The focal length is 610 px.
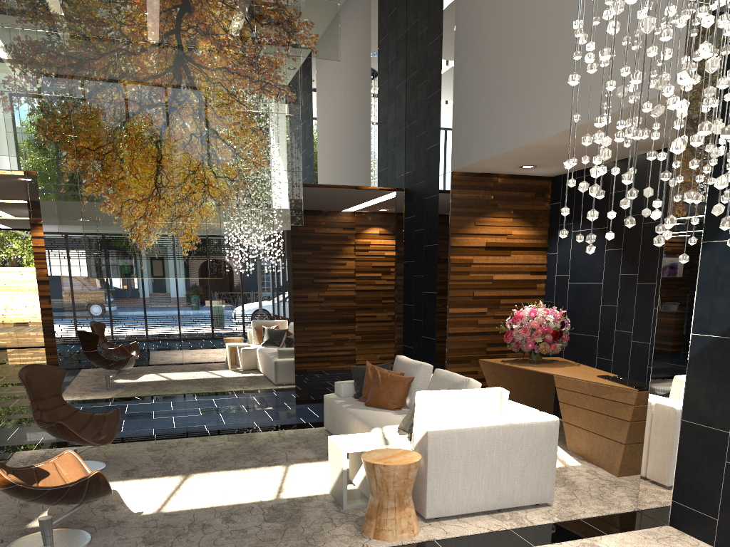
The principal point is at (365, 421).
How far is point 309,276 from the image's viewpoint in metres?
10.8

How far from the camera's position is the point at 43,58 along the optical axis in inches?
227

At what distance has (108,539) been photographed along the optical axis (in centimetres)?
397

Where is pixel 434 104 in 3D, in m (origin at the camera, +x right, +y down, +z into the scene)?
(0.80, -3.64, 7.05)

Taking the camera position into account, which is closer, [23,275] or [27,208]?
[27,208]

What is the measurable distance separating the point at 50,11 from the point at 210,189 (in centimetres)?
203

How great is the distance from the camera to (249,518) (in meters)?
4.31

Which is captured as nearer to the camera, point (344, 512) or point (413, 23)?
point (344, 512)

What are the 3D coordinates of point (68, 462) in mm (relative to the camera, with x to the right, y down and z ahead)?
(-1975, 277, 4099)

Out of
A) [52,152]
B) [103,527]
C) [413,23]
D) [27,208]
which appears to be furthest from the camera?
[27,208]

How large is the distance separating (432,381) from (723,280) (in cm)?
245

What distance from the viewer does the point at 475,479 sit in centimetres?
426

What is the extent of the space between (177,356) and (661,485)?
18.5 ft

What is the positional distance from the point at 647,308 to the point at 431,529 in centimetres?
343

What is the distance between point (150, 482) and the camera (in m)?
5.08

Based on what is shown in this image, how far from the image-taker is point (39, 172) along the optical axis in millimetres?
5947

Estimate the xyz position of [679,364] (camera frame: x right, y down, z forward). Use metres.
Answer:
(2.04, -0.37, 3.99)

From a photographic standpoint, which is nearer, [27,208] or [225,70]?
[225,70]

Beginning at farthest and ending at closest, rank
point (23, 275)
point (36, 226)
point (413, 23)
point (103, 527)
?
1. point (23, 275)
2. point (36, 226)
3. point (413, 23)
4. point (103, 527)

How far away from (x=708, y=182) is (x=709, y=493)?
6.33 ft

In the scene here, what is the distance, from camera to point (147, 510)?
4.47 m

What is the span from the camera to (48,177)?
5.98 meters

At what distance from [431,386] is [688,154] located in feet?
8.39
